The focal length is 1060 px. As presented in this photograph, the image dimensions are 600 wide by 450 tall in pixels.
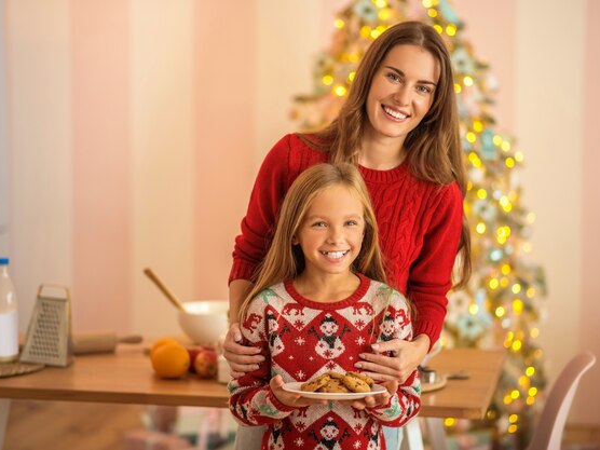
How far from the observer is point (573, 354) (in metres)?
4.60

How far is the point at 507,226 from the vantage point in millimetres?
3959

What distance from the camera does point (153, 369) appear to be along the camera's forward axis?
2.60 m

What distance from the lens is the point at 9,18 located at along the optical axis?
5054 mm

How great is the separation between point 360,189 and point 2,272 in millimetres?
1184

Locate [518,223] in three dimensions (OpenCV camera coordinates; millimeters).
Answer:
(820, -4, 3967)

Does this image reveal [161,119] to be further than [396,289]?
Yes

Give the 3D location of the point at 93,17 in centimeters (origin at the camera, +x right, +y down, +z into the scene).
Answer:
(-97, -98, 499)

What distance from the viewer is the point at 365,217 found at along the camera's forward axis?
6.27 feet

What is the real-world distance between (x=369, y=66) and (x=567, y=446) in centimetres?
271

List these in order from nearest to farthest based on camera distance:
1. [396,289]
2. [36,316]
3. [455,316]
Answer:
[396,289] < [36,316] < [455,316]

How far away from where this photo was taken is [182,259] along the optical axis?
4995 millimetres

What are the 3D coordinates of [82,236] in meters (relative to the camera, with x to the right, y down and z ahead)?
(-1.05, 0.06, 5.09)

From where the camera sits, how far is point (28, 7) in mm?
5046

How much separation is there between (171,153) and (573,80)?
184 centimetres

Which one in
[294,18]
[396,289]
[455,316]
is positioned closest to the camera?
[396,289]

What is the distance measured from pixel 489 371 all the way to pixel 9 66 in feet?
10.7

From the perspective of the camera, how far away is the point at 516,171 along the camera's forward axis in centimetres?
453

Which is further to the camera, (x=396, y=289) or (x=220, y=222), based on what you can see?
(x=220, y=222)

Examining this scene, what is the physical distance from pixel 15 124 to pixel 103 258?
2.51ft

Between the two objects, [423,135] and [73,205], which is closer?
[423,135]

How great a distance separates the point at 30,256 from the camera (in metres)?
5.11

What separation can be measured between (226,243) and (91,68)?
1.04 m
